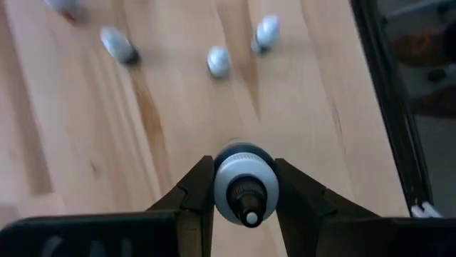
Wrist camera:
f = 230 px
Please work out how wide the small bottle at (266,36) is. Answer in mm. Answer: 20 millimeters
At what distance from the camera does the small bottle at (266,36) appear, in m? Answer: 0.182 meters
